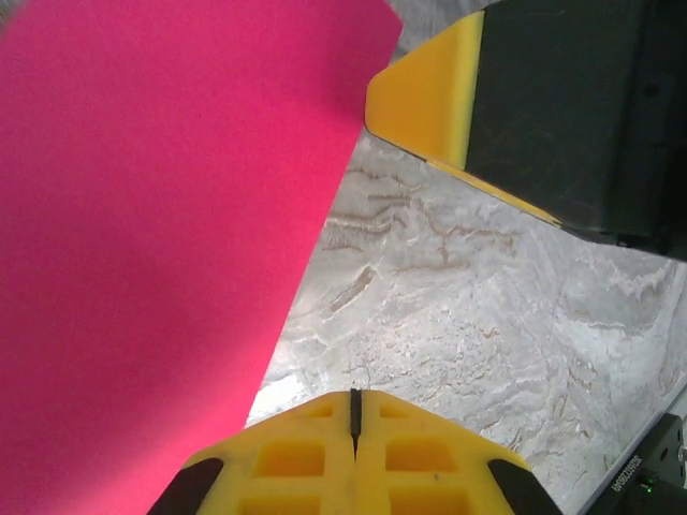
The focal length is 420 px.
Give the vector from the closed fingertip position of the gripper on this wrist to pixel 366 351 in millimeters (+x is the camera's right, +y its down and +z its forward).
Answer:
(6, 2, 73)

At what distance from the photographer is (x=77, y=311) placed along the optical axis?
0.108 m

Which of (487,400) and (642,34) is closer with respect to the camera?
(642,34)

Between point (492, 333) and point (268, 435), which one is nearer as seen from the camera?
point (268, 435)

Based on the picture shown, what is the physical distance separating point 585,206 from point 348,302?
90 millimetres

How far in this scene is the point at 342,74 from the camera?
0.154 metres

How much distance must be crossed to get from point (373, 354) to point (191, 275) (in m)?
0.078

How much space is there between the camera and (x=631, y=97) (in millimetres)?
89

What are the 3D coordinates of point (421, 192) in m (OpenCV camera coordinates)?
(0.031, -0.028, 0.181)

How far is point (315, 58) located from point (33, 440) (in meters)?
0.140

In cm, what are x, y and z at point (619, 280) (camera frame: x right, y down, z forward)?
(19.6, 1.6, 30.2)

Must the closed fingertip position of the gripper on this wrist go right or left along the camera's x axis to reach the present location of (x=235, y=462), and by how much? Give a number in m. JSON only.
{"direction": "left", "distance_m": 0.018}

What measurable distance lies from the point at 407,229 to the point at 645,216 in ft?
0.306

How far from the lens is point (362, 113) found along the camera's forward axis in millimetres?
160

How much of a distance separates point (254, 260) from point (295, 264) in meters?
0.015

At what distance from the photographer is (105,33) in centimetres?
11.0

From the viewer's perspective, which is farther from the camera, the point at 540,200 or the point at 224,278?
the point at 224,278

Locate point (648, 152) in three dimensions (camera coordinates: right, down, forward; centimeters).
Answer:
(6.6, -2.3, 9.2)

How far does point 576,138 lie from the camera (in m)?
0.091

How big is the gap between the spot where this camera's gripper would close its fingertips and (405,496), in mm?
36

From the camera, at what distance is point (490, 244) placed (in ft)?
0.690

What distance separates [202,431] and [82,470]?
0.031m

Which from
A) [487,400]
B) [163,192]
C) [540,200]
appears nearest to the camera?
[540,200]

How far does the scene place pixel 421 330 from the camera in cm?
18.3

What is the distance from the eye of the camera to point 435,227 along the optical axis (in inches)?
7.34

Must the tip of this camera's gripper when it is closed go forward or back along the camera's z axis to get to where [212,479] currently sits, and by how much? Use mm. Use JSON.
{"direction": "back", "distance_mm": 35}

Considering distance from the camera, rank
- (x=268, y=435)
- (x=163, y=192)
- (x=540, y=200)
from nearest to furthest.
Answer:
1. (x=268, y=435)
2. (x=540, y=200)
3. (x=163, y=192)
